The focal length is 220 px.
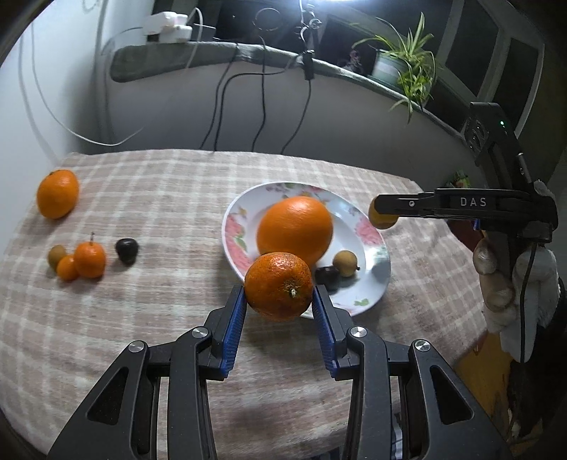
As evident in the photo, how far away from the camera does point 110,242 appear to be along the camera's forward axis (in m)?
0.185

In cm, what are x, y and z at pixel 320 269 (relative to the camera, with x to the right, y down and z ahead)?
(3.9, 3.3, 20.4)

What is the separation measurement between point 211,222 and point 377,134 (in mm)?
518

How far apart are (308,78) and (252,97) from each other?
130 millimetres

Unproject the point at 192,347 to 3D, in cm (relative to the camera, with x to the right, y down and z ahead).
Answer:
(-3.2, 4.1, 6.8)

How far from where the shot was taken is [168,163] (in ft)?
0.966

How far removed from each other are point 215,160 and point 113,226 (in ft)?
0.639

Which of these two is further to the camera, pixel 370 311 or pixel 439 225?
pixel 439 225

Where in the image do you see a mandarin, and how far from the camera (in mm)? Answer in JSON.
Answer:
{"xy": [279, 286], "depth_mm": 105}

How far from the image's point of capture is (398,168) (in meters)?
0.616

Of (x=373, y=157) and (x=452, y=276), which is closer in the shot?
(x=452, y=276)

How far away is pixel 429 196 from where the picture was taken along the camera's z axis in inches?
5.48

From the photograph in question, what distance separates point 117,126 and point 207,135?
24.6cm

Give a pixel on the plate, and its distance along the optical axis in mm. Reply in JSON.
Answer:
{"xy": [369, 283], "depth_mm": 201}

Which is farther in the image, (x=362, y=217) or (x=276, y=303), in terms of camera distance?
(x=362, y=217)

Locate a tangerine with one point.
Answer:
(57, 194)

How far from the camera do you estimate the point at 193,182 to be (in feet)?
0.921

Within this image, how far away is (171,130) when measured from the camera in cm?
42.0

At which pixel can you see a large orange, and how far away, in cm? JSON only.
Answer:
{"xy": [295, 230], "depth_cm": 17.5}

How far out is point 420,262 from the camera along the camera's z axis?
0.901 feet

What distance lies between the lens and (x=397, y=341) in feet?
0.608
